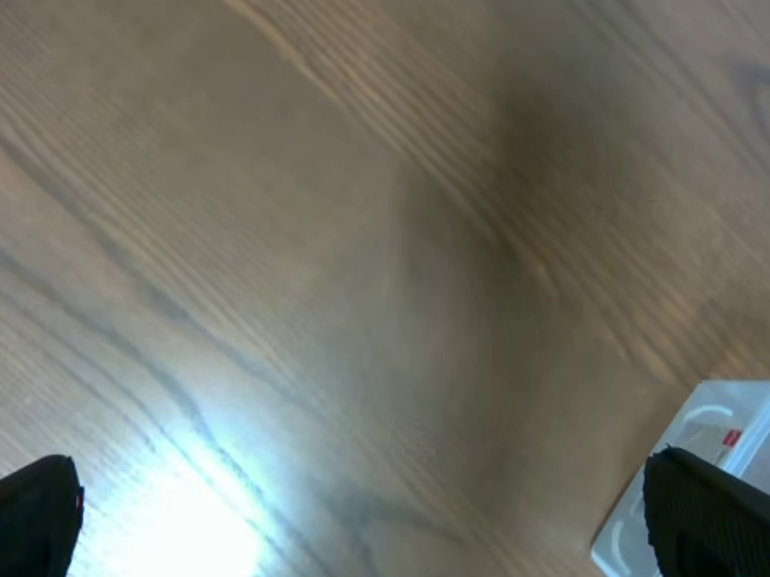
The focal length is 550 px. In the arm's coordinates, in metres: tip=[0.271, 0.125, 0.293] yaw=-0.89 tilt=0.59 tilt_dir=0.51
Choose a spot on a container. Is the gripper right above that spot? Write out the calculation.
Container: pixel (743, 425)
Where the gripper would land: (328, 384)
Gap right in the image ≈ 0.250 m
Gap up in the image ≈ -0.019 m
Image right, in the arm's axes = (cos(yaw), sin(yaw)) = (cos(-0.89), sin(-0.89)) = (0.629, -0.777)
Image up, in the arm's axes = (-sin(yaw), cos(yaw)) = (0.777, 0.629)
Move = gap right · image right + gap up · image up = 0.250 · (0.629, -0.777) + (-0.019) · (0.777, 0.629) = (0.142, -0.206) m
Goal = tip + move = (0.271, 0.125) + (0.142, -0.206) = (0.413, -0.081) m
Distance to move = √(0.142² + (-0.206)²) = 0.250 m
Lined up (within 0.02 m)? 0.250 ≥ 0.02, so no
